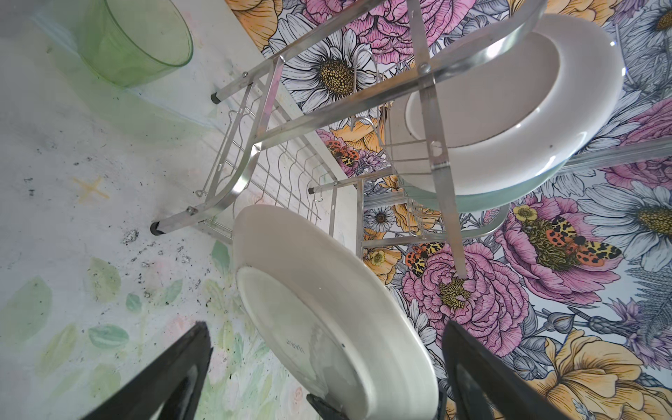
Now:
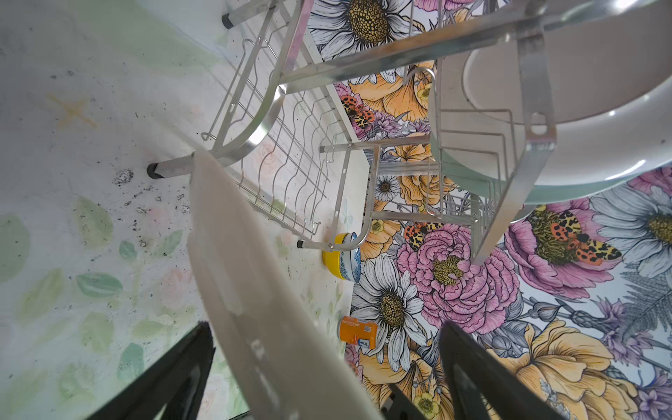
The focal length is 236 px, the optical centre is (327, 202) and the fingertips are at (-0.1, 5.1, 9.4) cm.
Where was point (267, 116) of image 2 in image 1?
[246, 169]
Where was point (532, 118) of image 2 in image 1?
[431, 145]
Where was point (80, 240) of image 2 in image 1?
[92, 296]
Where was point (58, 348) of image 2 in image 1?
[70, 401]
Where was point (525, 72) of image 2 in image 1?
[425, 113]
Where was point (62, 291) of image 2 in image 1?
[75, 344]
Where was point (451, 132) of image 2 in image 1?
[401, 161]
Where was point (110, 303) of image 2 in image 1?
[117, 354]
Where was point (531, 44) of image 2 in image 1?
[428, 92]
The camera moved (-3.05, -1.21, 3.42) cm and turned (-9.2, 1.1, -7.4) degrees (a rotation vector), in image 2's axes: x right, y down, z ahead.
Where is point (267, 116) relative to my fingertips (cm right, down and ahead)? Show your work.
Same point in image 1: (246, 169)
Lens distortion: small
Corrected for the turn = (246, 169) rotated by (9.2, -1.1, 7.4) degrees = (245, 118)
Parallax in x = 245 - 267 = -22 px
Pixels from centre = 245 - 327 = -82 px
Depth = (focal length * move right - pixels from centre * move ahead) / parallax = (236 * (-3.05) - (-82) * 3.42) / (-22) = (-719.8 - (-280.44)) / (-22) = -439.36 / (-22) = 20.0 cm
Right of the camera ~ -5.1 cm
Down from the camera ~ -6.8 cm
From the fingertips = (right, down, depth) - fingertips = (-5.1, -6.8, 20.0) - (-0.1, 5.1, 9.4) = (-5.0, -11.9, 10.6) cm
Is that point where the fingertips would close? no
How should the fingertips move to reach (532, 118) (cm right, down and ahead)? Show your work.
Same point in image 1: (431, 145)
Lens distortion: small
Corrected for the turn = (431, 145) rotated by (9.2, -1.1, 7.4) degrees = (440, 118)
Parallax in x = 440 - 532 = -92 px
Pixels from centre = 440 - 327 = 113 px
Depth = (focal length * move right - pixels from centre * move ahead) / parallax = (236 * (-3.05) - 113 * 3.42) / (-92) = (-719.8 - 386.46) / (-92) = -1106.26 / (-92) = 12.0 cm
Right of the camera ~ 10.4 cm
Down from the camera ~ -4.0 cm
From the fingertips = (right, down, depth) - fingertips = (10.4, -4.0, 12.0) - (-0.1, 5.1, 9.4) = (10.5, -9.1, 2.6) cm
Is that point where the fingertips would close? no
